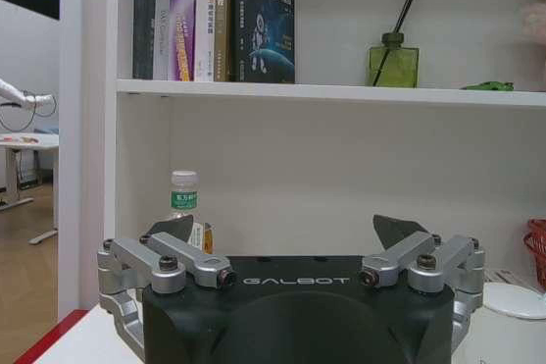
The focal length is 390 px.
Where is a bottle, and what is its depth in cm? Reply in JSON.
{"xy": [398, 70], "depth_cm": 72.7}
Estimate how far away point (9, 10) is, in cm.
390.3
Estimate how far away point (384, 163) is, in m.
0.776
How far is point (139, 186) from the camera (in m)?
0.678
